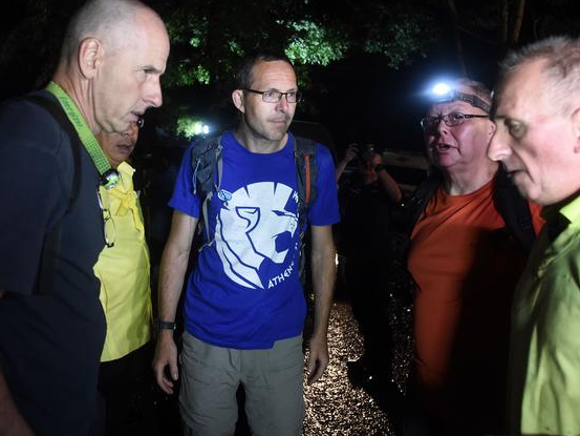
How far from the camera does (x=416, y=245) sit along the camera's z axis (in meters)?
2.73

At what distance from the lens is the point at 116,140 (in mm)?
2955

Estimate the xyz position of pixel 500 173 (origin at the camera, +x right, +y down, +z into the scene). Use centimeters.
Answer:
(110, -23, 250)

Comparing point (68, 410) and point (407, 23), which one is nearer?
point (68, 410)

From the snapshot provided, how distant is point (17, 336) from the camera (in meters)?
1.51

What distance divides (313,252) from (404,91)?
21305mm

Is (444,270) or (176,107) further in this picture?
(176,107)

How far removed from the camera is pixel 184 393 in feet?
9.78

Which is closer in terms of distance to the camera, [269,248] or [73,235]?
[73,235]

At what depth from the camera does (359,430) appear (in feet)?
13.0

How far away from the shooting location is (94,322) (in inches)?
69.6

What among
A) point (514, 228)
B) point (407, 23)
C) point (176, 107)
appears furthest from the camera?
point (176, 107)

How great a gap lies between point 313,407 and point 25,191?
3558 millimetres

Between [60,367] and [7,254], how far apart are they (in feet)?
1.66

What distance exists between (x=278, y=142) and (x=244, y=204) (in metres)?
0.45

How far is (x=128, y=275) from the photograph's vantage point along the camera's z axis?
2.82 metres

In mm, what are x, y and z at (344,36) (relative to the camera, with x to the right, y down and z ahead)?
(1434, -4758, 12739)

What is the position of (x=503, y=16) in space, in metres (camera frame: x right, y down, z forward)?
(4.49, -4.22, 10.04)

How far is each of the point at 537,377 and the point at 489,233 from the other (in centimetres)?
112

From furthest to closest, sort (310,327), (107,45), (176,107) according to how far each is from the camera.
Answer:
1. (176,107)
2. (310,327)
3. (107,45)

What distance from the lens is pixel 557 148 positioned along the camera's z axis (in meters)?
1.48

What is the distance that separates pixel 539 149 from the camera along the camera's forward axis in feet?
4.97

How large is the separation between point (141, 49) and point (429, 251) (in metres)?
1.73
